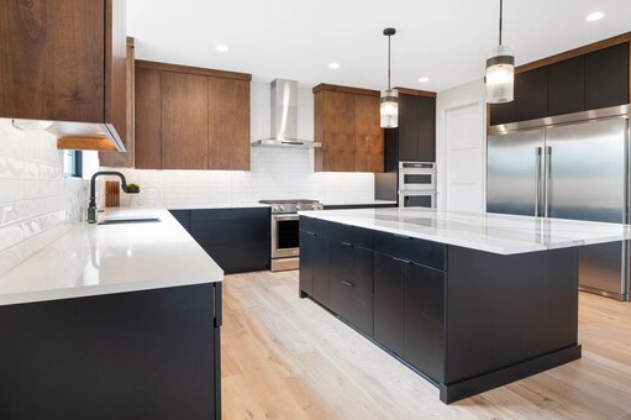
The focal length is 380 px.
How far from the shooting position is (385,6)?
3013 millimetres

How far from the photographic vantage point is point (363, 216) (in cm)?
296

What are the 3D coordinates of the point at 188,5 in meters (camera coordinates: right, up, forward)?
(-1.03, 1.66, 3.03)

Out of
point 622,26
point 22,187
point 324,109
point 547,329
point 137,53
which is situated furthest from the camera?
point 324,109

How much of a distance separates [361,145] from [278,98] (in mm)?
1416

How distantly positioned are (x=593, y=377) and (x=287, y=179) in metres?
4.14

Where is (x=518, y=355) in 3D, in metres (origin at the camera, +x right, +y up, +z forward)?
(1.17, -0.83, 2.18)

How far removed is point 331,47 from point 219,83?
5.28 feet

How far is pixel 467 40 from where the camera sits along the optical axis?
146 inches

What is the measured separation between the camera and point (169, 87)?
14.8 ft

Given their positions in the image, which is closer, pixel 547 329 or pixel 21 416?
pixel 21 416

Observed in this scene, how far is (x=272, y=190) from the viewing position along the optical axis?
543cm

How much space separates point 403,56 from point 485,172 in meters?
1.95

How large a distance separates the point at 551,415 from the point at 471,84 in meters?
4.47

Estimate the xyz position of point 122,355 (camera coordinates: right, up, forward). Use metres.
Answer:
(-0.54, -0.40, 1.07)

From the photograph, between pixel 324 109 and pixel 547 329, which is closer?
pixel 547 329

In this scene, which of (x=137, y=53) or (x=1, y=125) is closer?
(x=1, y=125)

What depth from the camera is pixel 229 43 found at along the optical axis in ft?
12.6

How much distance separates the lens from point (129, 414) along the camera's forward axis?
1.08 m

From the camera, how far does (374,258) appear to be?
252 cm

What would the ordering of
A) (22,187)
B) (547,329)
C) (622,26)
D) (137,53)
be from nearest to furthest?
1. (22,187)
2. (547,329)
3. (622,26)
4. (137,53)

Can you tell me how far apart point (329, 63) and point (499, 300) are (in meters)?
3.40

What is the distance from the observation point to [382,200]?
5.97 meters
